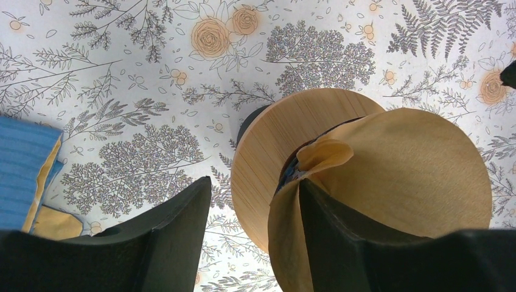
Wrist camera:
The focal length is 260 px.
depth from camera for the filter at <413, 176>
(in mm)
About 130 millimetres from the camera.

Which way should I jog the tool to line it up with the filter at <413, 176>, left or right?
Right, judging by the image.

